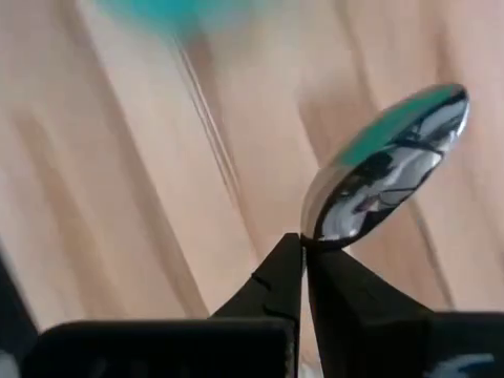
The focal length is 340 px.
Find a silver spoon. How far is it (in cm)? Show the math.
Position in the image: (391, 158)
Edges: (358, 135), (413, 193)
Apparent span = sqrt((413 - 358)^2 + (193 - 135)^2) = 80 px
Physical span: about 2.3 cm
Depth = focal length * physical span / apparent span = 340 * 2.3 / 80 = 9.8 cm
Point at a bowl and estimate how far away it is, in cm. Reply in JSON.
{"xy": [320, 233], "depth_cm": 9.6}
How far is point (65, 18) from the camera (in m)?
0.181
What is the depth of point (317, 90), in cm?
18.4
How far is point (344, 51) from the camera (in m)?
0.183
